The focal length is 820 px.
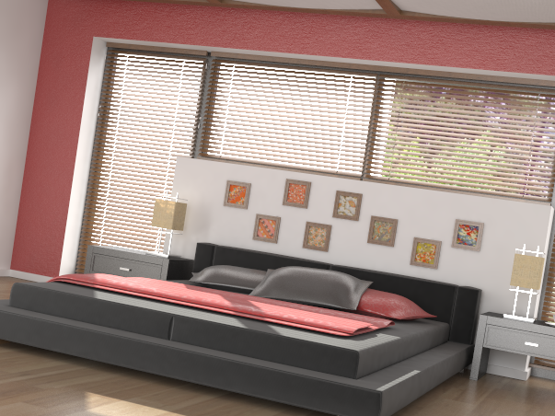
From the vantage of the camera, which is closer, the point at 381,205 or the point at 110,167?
the point at 381,205

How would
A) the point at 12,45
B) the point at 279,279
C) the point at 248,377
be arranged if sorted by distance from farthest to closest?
the point at 12,45
the point at 279,279
the point at 248,377

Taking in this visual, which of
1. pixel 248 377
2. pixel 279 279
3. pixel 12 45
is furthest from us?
pixel 12 45

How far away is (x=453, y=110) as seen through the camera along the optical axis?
600cm

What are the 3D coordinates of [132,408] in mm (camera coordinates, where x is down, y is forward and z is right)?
(786, 3221, -565)

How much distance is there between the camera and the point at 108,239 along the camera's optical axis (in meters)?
7.05

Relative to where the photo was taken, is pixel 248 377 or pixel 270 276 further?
pixel 270 276

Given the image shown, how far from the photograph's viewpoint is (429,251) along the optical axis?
224 inches

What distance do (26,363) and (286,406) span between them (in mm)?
1205

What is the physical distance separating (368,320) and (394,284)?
1.15 m

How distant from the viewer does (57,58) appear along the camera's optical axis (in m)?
7.17

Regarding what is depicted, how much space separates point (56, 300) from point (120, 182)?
3.03 meters

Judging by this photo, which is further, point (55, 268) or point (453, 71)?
point (55, 268)

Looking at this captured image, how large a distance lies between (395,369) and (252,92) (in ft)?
11.1

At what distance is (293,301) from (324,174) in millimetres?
1481

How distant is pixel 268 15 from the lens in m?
6.44

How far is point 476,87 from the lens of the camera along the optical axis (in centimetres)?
596

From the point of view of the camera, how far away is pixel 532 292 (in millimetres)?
5286

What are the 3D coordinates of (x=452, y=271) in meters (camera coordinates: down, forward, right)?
(0.44, 5.63, 1.22)

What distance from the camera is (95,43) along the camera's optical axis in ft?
23.2

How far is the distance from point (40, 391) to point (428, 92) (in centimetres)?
387

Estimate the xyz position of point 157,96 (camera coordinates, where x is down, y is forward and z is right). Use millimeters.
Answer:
(-934, 7049, -997)

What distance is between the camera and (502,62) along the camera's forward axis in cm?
571
